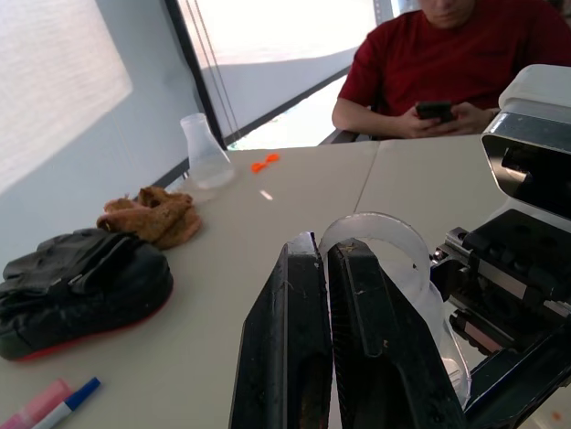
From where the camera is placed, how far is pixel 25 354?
41.5cm

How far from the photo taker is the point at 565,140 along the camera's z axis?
0.103 metres

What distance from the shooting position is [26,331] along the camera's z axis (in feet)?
1.314

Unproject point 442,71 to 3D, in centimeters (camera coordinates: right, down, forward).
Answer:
(43.0, -39.1, 97.6)

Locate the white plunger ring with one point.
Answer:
[407, 234]

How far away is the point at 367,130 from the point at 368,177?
1.641 feet

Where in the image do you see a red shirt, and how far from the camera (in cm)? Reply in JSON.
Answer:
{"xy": [450, 58], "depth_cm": 96.2}

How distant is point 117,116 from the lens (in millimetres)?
852

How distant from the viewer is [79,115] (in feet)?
2.540

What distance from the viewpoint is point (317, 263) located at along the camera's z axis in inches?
3.01

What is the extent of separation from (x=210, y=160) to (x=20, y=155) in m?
0.361

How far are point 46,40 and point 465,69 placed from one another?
3.234 ft

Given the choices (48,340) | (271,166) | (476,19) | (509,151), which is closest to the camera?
(509,151)

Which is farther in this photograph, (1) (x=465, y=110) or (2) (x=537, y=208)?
(1) (x=465, y=110)

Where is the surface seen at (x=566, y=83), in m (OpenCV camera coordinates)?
(0.088, -0.041, 0.111)

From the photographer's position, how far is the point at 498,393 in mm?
109

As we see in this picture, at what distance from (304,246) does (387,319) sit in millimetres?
27

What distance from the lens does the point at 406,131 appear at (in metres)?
0.947

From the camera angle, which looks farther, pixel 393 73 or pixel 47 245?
pixel 393 73
